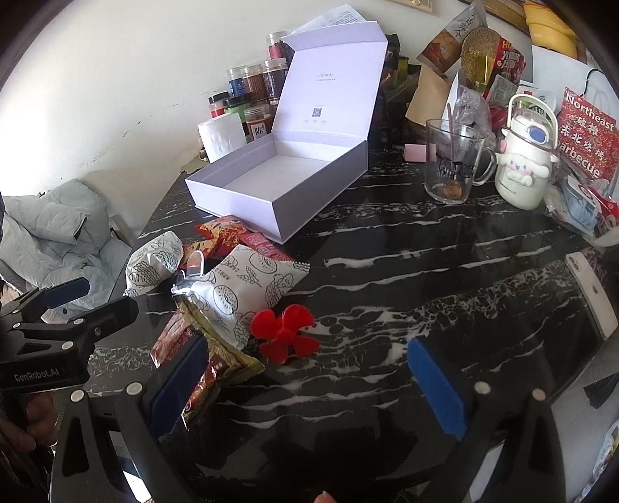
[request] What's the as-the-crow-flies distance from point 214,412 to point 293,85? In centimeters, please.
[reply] 56.3 centimeters.
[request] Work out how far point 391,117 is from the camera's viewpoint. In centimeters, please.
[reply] 47.9 centimeters.
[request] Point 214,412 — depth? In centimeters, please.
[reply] 16.0 centimeters.
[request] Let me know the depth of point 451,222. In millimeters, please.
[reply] 269 millimeters.
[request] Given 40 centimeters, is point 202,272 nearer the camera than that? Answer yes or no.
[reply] Yes.
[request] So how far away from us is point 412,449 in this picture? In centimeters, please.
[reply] 12.1 centimeters.
